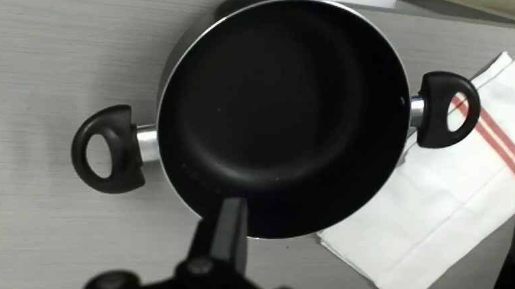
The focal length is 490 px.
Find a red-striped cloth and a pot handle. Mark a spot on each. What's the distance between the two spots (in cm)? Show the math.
Red-striped cloth: pixel (457, 188), depth ~ 63.8 cm
Pot handle: pixel (108, 124), depth ~ 41.5 cm
Difference in the image plane ~ 37.7 cm
Depth difference = 63.8 - 41.5 = 22.3 cm
Straight-line distance = sqrt(difference in the image plane**2 + depth difference**2) = sqrt(37.7**2 + 22.3**2) = 43.8 cm
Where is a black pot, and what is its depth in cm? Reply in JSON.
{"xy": [290, 111], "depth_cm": 54.3}
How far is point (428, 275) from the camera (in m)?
0.69
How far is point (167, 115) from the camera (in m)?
0.47
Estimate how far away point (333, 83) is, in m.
0.54
